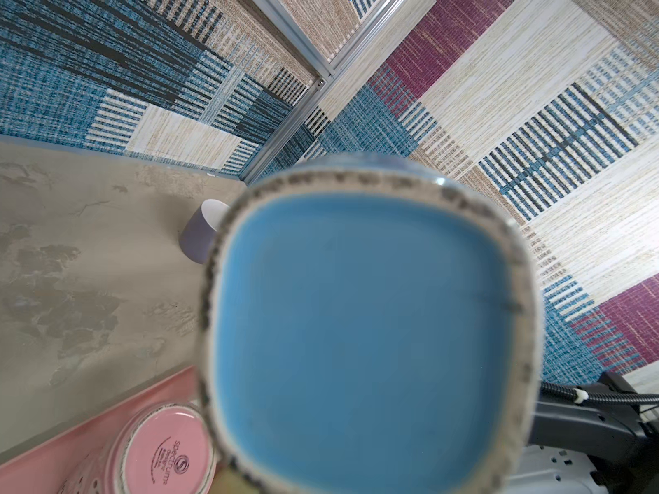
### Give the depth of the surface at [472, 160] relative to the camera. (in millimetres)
about 630 millimetres

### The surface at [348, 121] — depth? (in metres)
about 0.745 metres

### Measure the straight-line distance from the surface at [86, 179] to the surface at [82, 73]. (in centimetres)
about 15.2 centimetres

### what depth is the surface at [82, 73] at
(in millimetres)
about 419 millimetres

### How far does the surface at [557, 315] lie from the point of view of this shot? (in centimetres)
about 59.7 centimetres

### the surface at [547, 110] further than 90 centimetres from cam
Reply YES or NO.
NO

